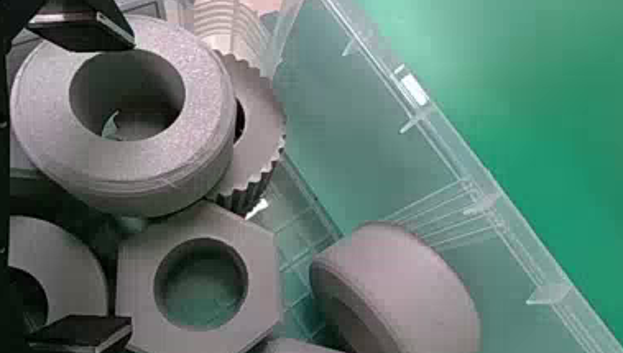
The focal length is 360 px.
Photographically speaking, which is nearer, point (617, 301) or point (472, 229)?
point (472, 229)

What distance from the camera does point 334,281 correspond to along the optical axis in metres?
0.190

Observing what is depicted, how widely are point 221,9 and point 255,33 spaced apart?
1.02 inches

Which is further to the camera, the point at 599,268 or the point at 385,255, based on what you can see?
the point at 599,268

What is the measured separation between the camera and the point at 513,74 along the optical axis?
0.404 metres

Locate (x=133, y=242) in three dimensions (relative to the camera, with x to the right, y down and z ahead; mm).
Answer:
(-96, 36, 189)

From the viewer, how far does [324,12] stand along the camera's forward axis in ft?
0.575

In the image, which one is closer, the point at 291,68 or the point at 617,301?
the point at 291,68

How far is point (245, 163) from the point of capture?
0.219 metres

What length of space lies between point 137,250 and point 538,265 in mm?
193

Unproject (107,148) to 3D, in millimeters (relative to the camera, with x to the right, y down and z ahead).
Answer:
(-91, -12, 156)

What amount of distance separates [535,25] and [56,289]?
0.542 m

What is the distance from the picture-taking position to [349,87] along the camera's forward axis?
0.613 ft

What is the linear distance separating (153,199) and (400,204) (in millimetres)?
128

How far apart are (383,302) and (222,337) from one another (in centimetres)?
8.6

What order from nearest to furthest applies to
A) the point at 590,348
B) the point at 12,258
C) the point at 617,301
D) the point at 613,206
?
the point at 590,348, the point at 12,258, the point at 617,301, the point at 613,206

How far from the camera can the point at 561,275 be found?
148 mm

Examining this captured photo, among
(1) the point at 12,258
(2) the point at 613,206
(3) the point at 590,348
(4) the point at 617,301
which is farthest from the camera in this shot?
(2) the point at 613,206

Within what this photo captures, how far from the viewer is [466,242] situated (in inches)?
6.71

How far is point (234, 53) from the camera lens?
10.09 inches

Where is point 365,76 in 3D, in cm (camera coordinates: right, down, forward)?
(2.6, -4.8, 17.3)

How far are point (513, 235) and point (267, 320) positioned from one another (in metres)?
0.129

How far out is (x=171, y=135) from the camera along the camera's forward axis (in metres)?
0.165
